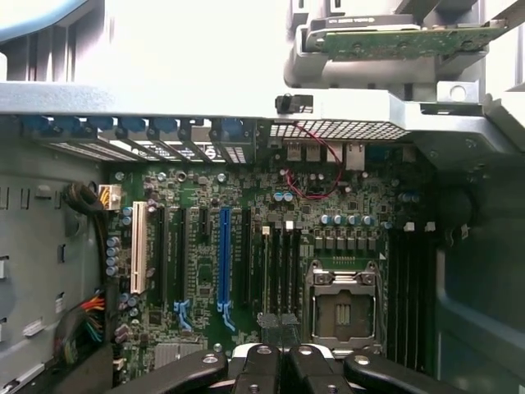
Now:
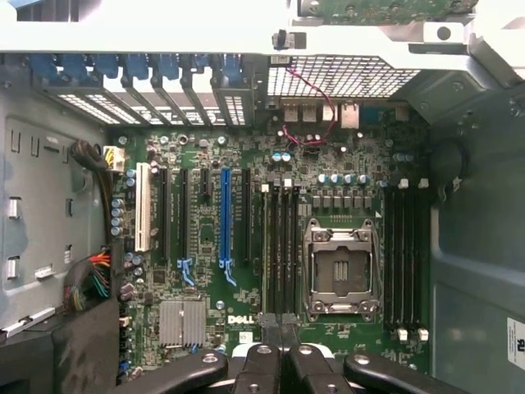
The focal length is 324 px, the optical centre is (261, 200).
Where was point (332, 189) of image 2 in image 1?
[335, 229]
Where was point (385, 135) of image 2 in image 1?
[391, 173]
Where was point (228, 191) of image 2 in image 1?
[227, 231]
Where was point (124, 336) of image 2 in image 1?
[118, 380]
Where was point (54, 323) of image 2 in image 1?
[42, 386]
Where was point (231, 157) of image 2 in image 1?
[231, 195]
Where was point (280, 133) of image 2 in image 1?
[282, 172]
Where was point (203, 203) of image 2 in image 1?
[201, 243]
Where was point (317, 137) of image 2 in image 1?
[321, 177]
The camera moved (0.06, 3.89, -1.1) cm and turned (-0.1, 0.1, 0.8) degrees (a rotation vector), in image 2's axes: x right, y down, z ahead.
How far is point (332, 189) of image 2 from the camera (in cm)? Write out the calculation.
Match in image 1: (335, 229)
Lens distortion: small
With the camera's turn undone = (335, 229) rotated by (0.1, -0.1, -0.8) degrees = (335, 227)
Parallax in y = 227 - 189 = 38 px
Pixels from centre = 227 - 200 = 27 px
Depth = (focal length × move down - pixels from centre × move ahead) / parallax = (324 × 3.89 - 27 × (-1.1)) / 38 = (1260.36 - (-29.7)) / 38 = 1290.06 / 38 = 33.9 cm
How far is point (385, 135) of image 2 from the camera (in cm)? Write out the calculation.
Match in image 1: (391, 173)
Lens distortion: small
With the camera's turn undone = (391, 173) rotated by (0.1, -0.1, -0.8) degrees = (390, 171)
Parallax in y = 171 - 135 = 36 px
Pixels from centre = 171 - 200 = -29 px
Depth = (focal length × move down - pixels from centre × move ahead) / parallax = (324 × 3.89 - (-29) × (-1.1)) / 36 = (1260.36 - 31.9) / 36 = 1228.46 / 36 = 34.1 cm
